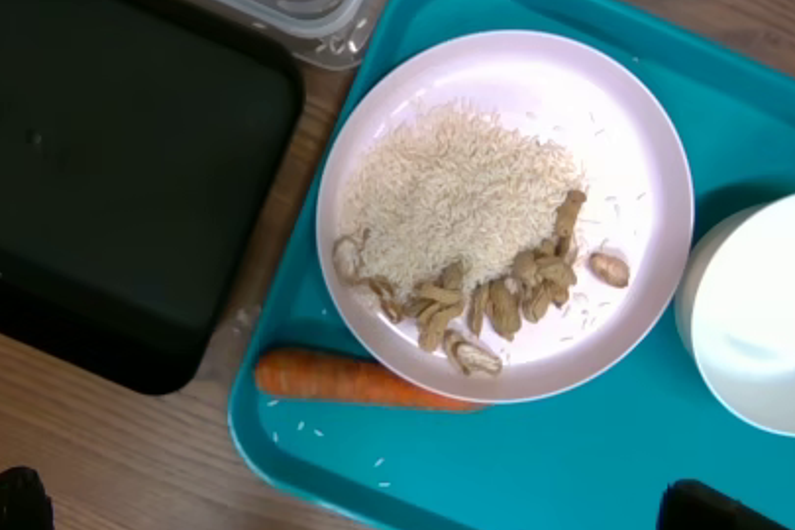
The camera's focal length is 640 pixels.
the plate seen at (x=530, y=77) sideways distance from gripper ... 8.6 cm to the right
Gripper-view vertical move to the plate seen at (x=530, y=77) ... Up
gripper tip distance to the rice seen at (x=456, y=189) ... 25.1 cm
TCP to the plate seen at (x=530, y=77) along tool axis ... 25.5 cm
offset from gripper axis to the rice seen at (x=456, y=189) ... 5.1 cm to the right and 3.0 cm down
